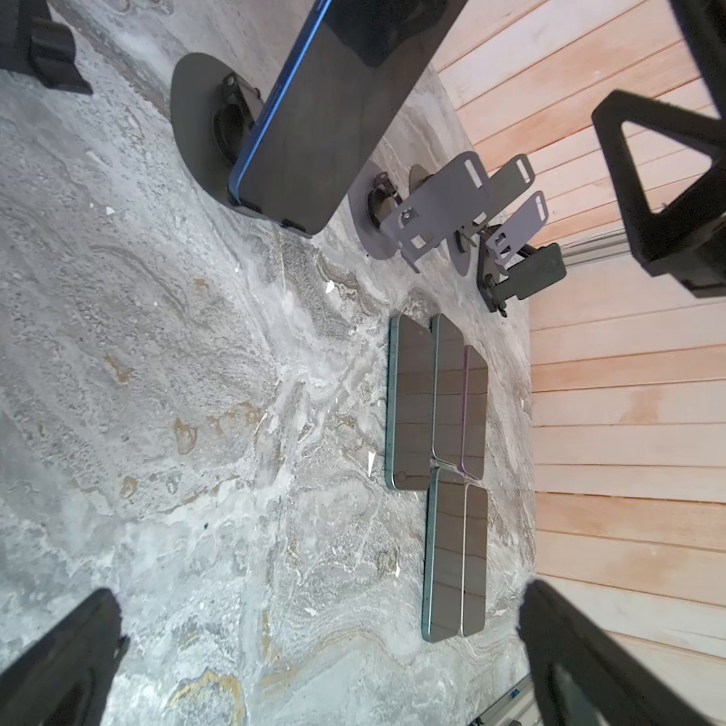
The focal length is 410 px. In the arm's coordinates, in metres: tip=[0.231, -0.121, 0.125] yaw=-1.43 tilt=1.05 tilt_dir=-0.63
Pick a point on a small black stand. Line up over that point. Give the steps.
Small black stand: at (2, 34)
Where the gripper would land: (108, 544)
Gap right in the image ≈ -0.061 m
Gap up in the image ≈ 0.163 m
Image right, in the arm's axes = (cos(yaw), sin(yaw)) = (cos(-1.43), sin(-1.43)) = (0.140, -0.990)
Image up, in the arm's axes = (-sin(yaw), cos(yaw)) = (0.990, 0.140)
Move = gap right · image right + gap up · image up = -0.061 · (0.140, -0.990) + 0.163 · (0.990, 0.140) = (0.153, 0.083) m
New position = tip + move = (0.231, -0.121) + (0.153, 0.083) = (0.384, -0.038) m
Distance to move = √(0.153² + 0.083²) = 0.174 m
Lined up before moving (within 0.02 m)? 0.174 ≥ 0.02, so no
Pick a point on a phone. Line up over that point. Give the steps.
Phone: at (365, 46)
Where the gripper would land: (108, 544)
Gap right in the image ≈ 0.046 m
Gap up in the image ≈ 0.195 m
Image right, in the arm's axes = (cos(yaw), sin(yaw)) = (cos(-1.43), sin(-1.43)) = (0.140, -0.990)
Image up, in the arm's axes = (-sin(yaw), cos(yaw)) = (0.990, 0.140)
Move = gap right · image right + gap up · image up = 0.046 · (0.140, -0.990) + 0.195 · (0.990, 0.140) = (0.199, -0.018) m
New position = tip + move = (0.231, -0.121) + (0.199, -0.018) = (0.430, -0.139) m
Distance to move = √(0.199² + (-0.018)²) = 0.200 m
Lined up before moving (within 0.02 m)? 0.200 ≥ 0.02, so no
